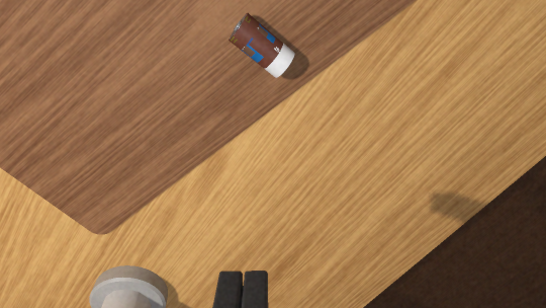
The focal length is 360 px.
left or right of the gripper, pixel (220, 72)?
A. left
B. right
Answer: A. left
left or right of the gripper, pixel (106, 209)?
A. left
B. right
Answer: A. left
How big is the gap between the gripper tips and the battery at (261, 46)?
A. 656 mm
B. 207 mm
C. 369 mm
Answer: B. 207 mm
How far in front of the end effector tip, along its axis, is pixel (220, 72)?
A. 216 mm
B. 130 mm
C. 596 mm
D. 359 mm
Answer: A. 216 mm
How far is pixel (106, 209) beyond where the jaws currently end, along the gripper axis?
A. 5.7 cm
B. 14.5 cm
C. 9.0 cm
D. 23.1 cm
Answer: D. 23.1 cm
